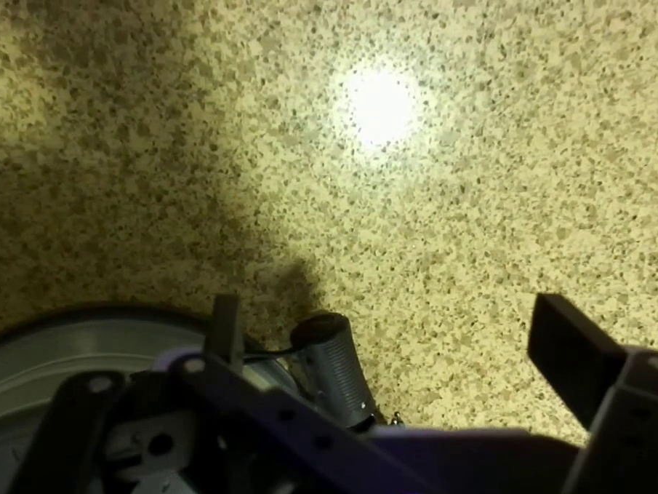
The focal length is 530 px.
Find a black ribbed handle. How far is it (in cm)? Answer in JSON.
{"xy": [331, 364], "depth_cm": 28.8}
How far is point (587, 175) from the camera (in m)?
0.33
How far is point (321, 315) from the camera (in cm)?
30.8
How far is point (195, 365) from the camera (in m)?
0.12
